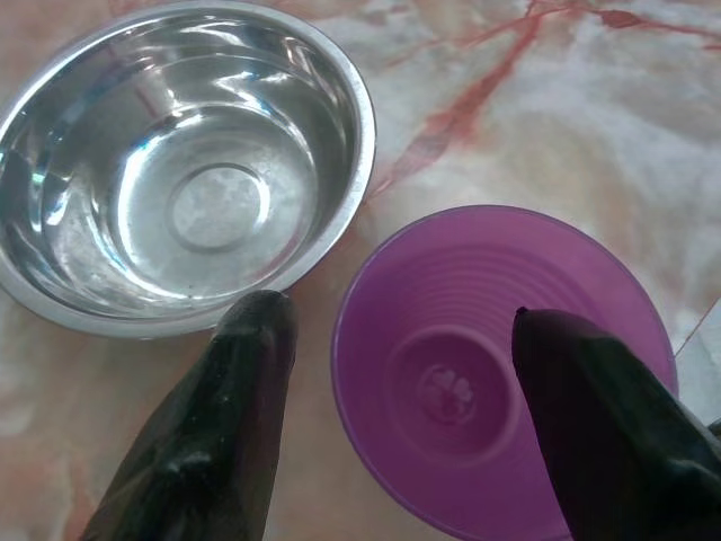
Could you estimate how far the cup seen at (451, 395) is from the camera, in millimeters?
184 mm.
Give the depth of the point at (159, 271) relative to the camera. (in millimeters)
202 mm.
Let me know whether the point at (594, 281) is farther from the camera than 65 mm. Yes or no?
Yes.
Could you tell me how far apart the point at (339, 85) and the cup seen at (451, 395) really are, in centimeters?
13.3 cm.
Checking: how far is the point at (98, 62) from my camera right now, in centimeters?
19.2 cm.
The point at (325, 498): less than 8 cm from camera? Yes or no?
No.
